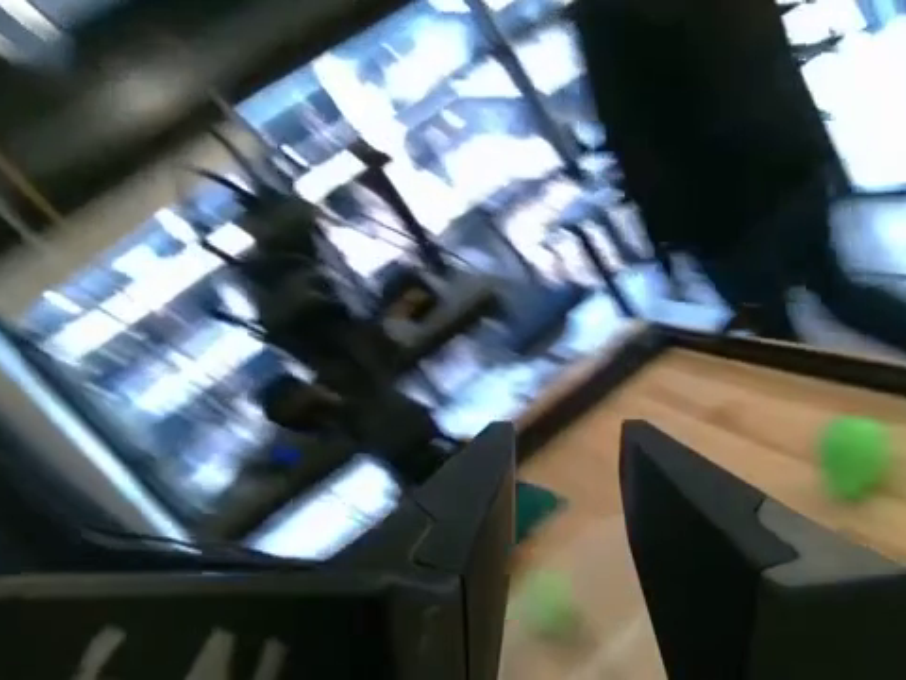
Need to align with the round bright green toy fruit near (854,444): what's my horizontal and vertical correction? Roughly 231 mm to the right and 167 mm down.
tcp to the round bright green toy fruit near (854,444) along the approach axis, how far Still 287 mm.
